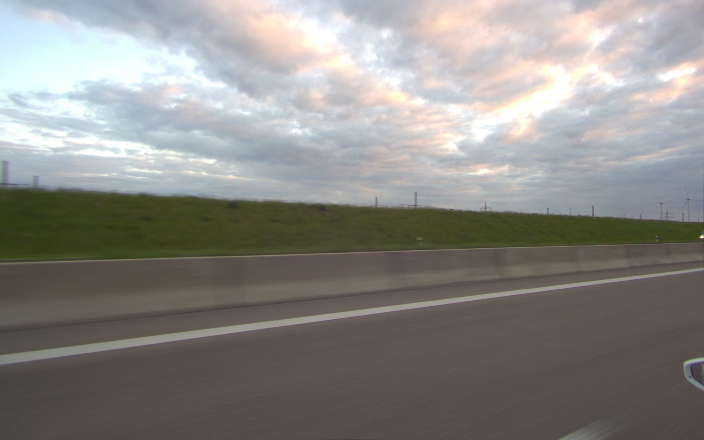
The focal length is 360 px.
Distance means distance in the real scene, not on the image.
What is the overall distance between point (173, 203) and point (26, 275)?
84.6ft

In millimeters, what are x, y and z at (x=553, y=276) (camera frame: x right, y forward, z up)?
(5542, 10067, -1450)

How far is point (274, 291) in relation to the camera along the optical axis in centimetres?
636

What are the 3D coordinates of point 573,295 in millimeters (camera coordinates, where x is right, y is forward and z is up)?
(4583, 7568, -1473)

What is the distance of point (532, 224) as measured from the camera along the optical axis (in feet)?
162

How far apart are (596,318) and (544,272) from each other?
189 inches

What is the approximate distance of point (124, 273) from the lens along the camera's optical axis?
534cm

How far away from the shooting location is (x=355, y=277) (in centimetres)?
730

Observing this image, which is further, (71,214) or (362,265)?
(71,214)

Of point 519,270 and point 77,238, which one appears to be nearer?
point 519,270

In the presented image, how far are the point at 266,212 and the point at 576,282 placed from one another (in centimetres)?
2617

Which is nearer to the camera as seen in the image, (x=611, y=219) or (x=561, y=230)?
(x=561, y=230)

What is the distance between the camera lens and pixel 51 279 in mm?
4901

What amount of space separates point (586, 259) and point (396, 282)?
7900 mm

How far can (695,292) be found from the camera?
27.2 ft

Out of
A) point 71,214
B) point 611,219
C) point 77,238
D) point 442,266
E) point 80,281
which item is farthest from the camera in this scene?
point 611,219

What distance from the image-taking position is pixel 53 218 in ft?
76.0

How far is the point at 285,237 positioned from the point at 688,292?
81.1ft

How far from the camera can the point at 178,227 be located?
26.2 metres

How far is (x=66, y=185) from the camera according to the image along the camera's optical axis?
1037 inches

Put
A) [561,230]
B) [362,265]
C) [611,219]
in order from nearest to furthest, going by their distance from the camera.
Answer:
[362,265], [561,230], [611,219]

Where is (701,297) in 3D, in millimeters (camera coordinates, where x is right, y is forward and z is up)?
(7416, 7719, -1544)

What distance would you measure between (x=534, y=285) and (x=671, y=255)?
36.1 feet
